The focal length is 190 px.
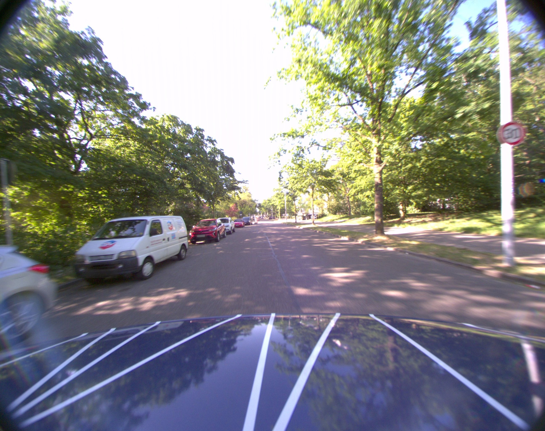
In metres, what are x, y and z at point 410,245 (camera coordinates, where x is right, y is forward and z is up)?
(6.25, 8.76, -1.25)

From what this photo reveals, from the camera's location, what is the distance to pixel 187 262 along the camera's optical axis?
7720 millimetres

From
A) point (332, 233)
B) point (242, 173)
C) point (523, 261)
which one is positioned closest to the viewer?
point (523, 261)

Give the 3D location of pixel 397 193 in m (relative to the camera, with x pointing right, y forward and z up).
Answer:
(9.92, 15.35, 1.96)

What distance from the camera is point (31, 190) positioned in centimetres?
718

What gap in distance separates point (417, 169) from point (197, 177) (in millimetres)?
18131

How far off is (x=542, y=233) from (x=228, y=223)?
62.5ft

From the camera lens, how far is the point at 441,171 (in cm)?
1563

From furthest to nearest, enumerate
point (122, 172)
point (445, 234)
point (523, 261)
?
point (445, 234), point (122, 172), point (523, 261)

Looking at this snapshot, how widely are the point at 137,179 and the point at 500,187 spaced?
25.7 metres

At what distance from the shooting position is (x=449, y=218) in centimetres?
1553

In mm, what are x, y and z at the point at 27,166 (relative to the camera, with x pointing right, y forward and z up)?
(-6868, 5335, 1417)

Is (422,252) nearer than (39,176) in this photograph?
No

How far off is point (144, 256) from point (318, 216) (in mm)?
42431

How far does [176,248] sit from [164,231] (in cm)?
89

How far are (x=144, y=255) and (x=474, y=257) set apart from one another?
10062 mm

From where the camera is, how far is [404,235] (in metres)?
12.1

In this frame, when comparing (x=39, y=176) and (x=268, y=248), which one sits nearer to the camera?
(x=39, y=176)

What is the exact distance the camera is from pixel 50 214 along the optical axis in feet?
25.0

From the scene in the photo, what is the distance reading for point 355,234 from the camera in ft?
44.3

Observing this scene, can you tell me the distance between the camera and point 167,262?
6.40m

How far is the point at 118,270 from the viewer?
4514mm

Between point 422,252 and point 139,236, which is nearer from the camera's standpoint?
point 139,236
